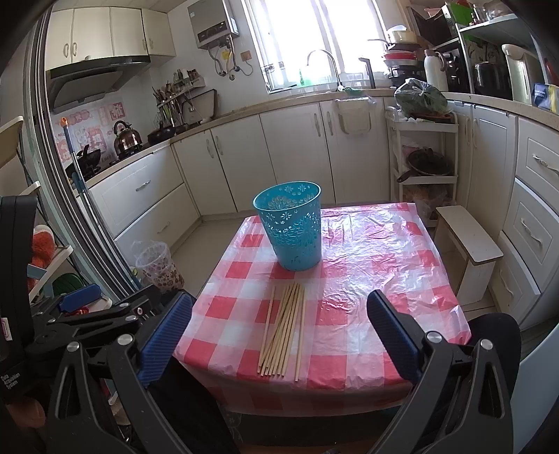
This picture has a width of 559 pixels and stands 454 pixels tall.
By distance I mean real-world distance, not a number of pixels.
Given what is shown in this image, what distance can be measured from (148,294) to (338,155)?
1.24 meters

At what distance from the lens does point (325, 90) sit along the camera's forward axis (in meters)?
1.40

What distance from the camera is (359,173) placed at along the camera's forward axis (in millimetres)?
1204

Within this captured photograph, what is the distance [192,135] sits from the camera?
1314mm

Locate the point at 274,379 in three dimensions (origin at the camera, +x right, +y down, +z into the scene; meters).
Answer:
(-0.007, 0.211, 0.262)

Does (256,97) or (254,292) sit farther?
(256,97)

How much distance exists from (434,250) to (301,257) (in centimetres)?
30.3

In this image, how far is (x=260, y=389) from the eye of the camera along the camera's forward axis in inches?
10.81

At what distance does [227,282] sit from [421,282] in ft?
1.33

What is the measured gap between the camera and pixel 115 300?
0.53 meters

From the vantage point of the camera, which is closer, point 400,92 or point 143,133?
point 400,92

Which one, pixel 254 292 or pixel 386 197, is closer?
pixel 254 292

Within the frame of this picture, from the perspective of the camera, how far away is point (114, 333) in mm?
85

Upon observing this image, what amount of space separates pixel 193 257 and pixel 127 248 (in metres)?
0.47

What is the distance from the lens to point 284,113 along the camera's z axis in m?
1.11

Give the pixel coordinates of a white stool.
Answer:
(467, 244)

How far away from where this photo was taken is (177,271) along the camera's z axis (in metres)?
1.12

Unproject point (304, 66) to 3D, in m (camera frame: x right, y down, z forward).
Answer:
(0.203, -1.354, 1.337)
